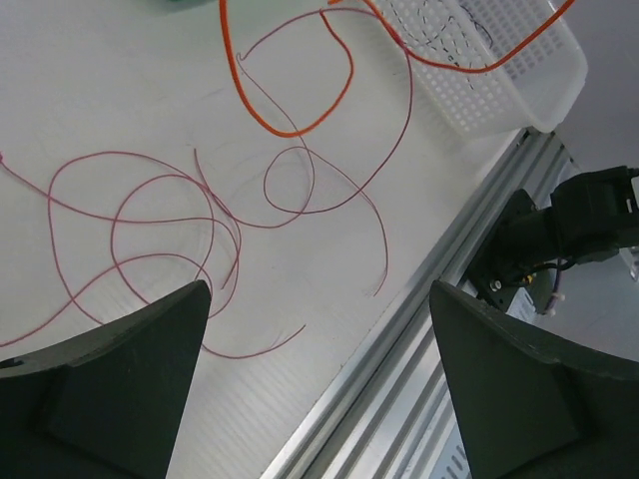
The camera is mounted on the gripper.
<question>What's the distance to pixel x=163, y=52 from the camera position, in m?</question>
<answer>The camera is 0.327 metres from pixel x=163, y=52.</answer>
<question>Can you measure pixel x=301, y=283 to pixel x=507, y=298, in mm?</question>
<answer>Around 276 millimetres, point to point.</answer>
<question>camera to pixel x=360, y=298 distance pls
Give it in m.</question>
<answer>The depth is 0.362 metres.</answer>
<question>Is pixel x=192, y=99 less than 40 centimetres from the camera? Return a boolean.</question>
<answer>true</answer>
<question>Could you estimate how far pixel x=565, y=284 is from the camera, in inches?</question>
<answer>Somewhere near 21.9 inches.</answer>
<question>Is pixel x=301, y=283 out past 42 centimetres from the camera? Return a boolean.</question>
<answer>false</answer>
